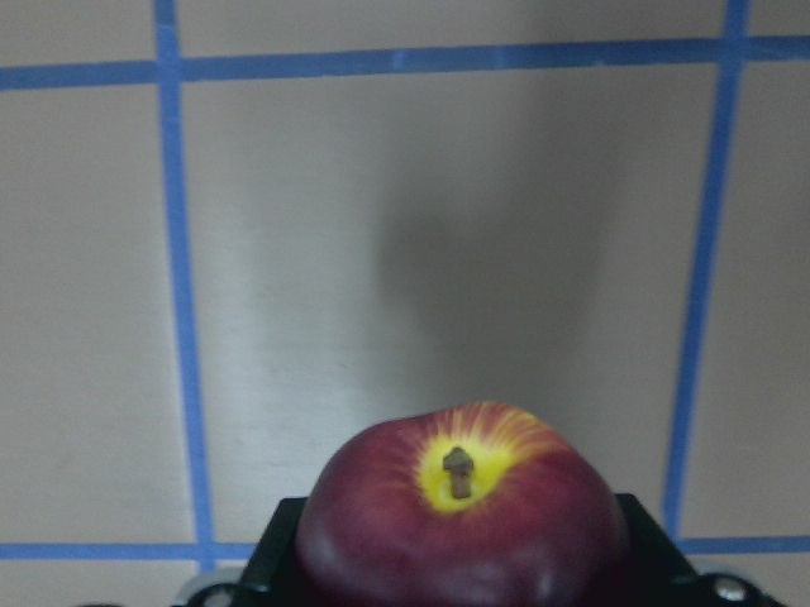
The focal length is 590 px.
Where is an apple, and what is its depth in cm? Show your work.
Position in the image: (465, 505)
Edges: (306, 503), (616, 503)
Apparent size = 616 - 306 = 310 px
Actual size ≈ 7.3 cm
Depth = focal length * actual size / apparent size = 590 * 7.3 / 310 = 13.9 cm
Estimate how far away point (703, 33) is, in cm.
24.4
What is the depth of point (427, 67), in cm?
25.0
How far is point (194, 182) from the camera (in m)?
0.26
